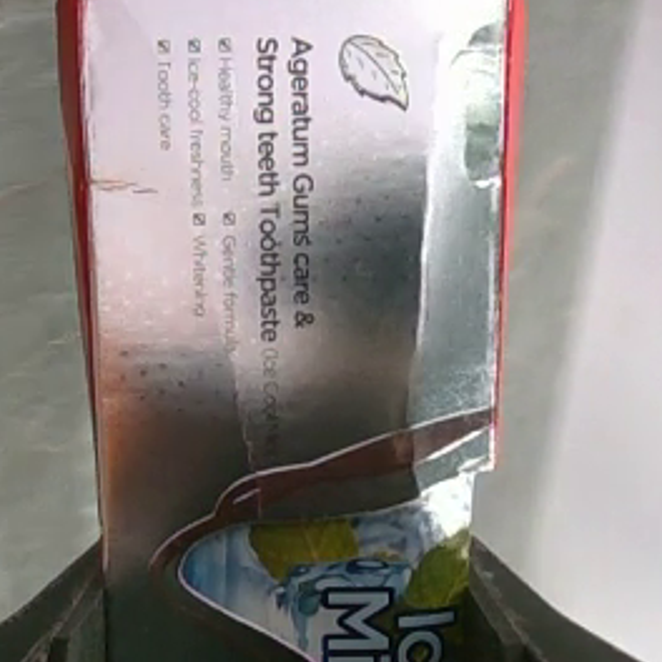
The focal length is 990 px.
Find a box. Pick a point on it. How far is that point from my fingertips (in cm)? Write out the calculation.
Where the fingertips would meet: at (291, 558), depth ≈ 14.9 cm
Box: at (292, 66), depth ≈ 10.2 cm
Ahead = object depth − fingertip depth = 10.2 − 14.9 = -4.7 cm
Right of the fingertips ≈ 0.1 cm
Down from the fingertips ≈ -5.7 cm
Total distance = √(ahead² + right² + down²) = √((-4.7)² + 0.1² + (-5.7)²) = 7.4 cm
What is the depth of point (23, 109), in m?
0.19
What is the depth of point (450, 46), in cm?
10.3
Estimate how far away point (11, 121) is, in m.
0.19
